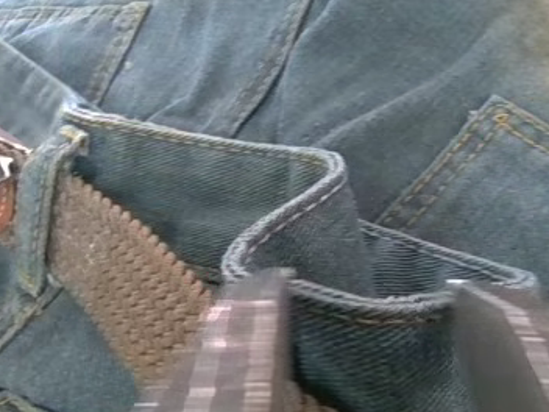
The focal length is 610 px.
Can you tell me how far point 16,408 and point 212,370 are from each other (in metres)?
0.113

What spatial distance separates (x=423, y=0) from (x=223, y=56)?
83mm

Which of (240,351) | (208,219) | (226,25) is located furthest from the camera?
(226,25)

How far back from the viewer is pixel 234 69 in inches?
9.56

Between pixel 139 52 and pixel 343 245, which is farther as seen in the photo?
pixel 139 52

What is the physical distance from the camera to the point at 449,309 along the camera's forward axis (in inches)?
3.66

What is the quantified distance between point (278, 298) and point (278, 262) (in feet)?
0.113

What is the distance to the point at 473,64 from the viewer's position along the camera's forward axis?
193mm

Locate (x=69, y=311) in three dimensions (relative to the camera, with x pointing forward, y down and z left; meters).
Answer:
(0.151, 0.025, 0.049)

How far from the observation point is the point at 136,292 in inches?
4.80

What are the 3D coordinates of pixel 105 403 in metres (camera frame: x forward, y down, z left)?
(0.140, 0.044, 0.038)

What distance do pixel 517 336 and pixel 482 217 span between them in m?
0.110

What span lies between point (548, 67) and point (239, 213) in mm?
112

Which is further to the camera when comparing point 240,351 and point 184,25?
point 184,25

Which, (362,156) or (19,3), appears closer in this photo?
(362,156)

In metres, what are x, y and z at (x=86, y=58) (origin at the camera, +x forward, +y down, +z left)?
(0.294, -0.068, 0.086)

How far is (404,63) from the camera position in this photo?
0.203 m

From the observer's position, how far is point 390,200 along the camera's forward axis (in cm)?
18.6

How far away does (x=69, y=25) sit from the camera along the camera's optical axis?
0.317 m

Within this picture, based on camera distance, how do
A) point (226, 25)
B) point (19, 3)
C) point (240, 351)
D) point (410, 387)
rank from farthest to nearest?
point (19, 3) → point (226, 25) → point (410, 387) → point (240, 351)

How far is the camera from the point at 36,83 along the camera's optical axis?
20.6 centimetres

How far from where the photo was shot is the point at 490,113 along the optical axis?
18.5 centimetres

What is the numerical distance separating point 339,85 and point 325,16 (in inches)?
1.22
